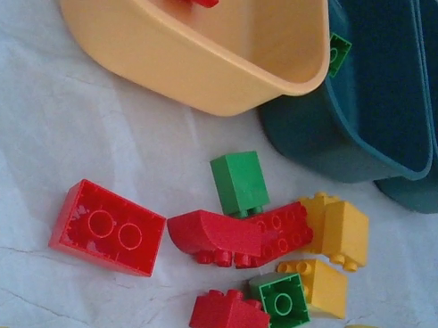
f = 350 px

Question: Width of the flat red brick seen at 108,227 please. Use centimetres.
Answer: 3.3

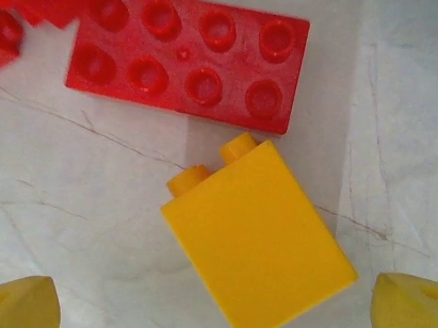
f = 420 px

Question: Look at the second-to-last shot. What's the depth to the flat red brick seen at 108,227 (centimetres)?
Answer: 16.5

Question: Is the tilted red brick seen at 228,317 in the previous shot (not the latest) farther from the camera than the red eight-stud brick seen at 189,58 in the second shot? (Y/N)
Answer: Y

